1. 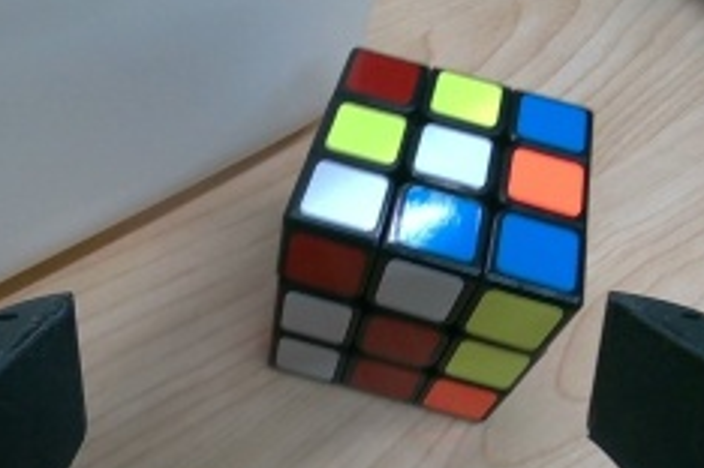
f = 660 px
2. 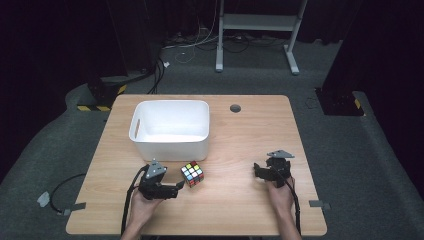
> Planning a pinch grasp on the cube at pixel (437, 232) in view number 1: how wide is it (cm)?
5.5 centimetres.
